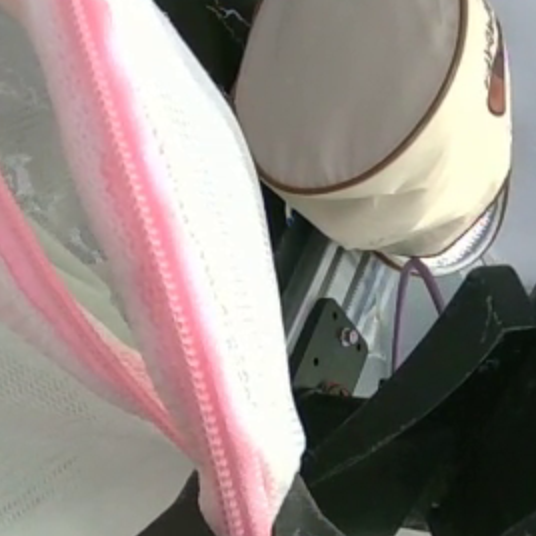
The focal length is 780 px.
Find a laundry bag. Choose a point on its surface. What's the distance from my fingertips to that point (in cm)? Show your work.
Where the fingertips would meet: at (256, 463), depth ~ 14.9 cm
Laundry bag: at (373, 95), depth ~ 40.8 cm
Forward = object depth - fingertip depth = 40.8 - 14.9 = 25.9 cm
Right of the fingertips ~ 5.8 cm
Down from the fingertips ~ -15.9 cm
Straight-line distance = sqrt(forward**2 + right**2 + down**2) = sqrt(25.9**2 + 5.8**2 + (-15.9)**2) = 30.9 cm
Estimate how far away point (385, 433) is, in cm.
19.7
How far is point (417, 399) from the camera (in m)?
0.193
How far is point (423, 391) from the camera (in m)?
0.192
